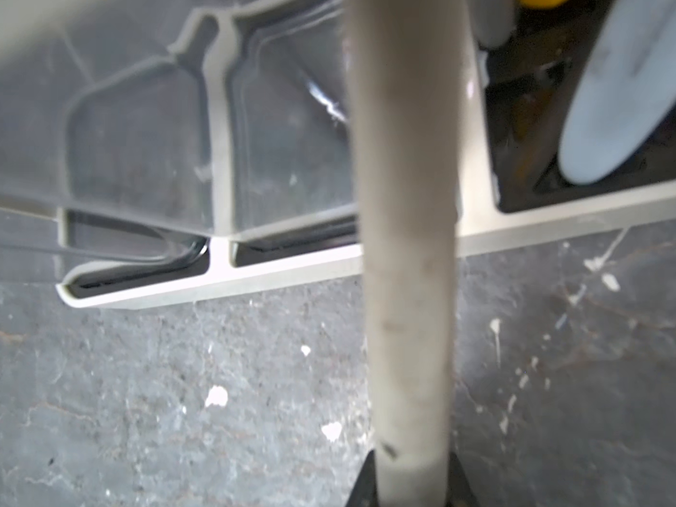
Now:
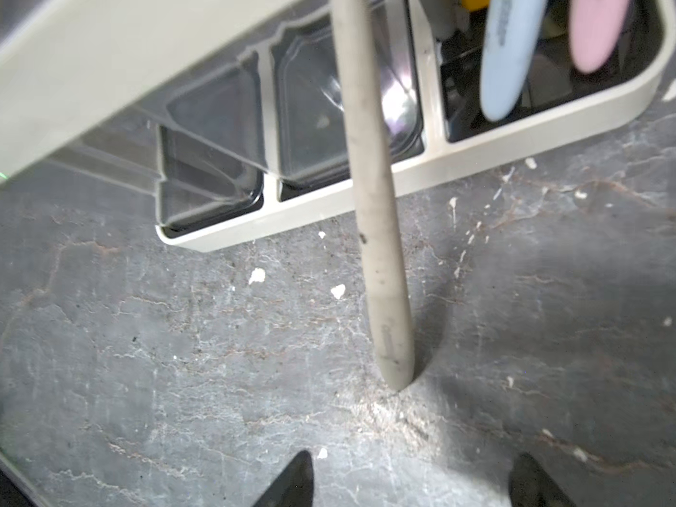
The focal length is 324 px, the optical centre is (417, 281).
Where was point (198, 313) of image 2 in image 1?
[137, 437]
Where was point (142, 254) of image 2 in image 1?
[57, 348]
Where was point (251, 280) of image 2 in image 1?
[209, 401]
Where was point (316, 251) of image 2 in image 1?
[298, 373]
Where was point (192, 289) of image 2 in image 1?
[127, 404]
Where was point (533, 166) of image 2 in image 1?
[614, 287]
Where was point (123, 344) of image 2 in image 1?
[37, 466]
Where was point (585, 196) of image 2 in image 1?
out of view
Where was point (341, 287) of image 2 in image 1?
[336, 426]
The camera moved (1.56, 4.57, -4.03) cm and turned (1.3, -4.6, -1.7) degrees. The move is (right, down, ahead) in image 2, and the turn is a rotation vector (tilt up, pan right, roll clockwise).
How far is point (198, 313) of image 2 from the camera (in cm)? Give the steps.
Match in image 1: (137, 437)
Lens distortion: small, but non-square pixels can throw off triangulation
Depth ≈ 18.7 cm
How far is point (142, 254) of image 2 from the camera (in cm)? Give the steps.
Match in image 1: (57, 348)
Lens distortion: small
With the camera's turn undone = (57, 348) rotated by (-1.3, 4.6, 1.7) degrees = (107, 340)
Parallax in y = 340 − 254 = 86 px
Pixels from centre = 340 − 281 = 59 px
Depth = (focal length × move down − pixels from centre × move ahead) / parallax = (324 × 4.57 − 59 × (-4.03)) / 86 = (1480.68 − (-237.77)) / 86 = 1718.45 / 86 = 20.0 cm
